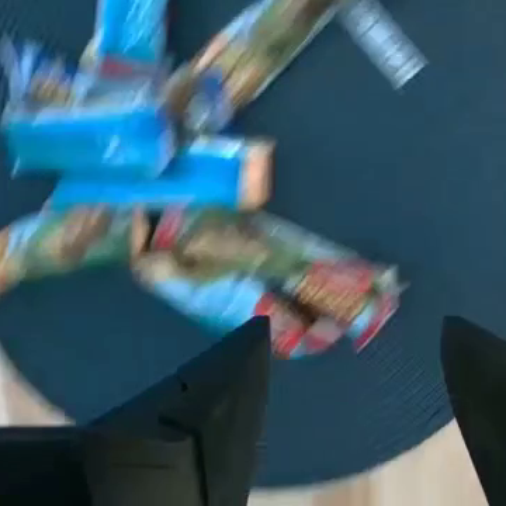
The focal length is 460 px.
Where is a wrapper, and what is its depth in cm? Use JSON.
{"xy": [54, 243], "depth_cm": 25.7}
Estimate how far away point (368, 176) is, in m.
0.231
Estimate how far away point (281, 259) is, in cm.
23.0
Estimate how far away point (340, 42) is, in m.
0.223
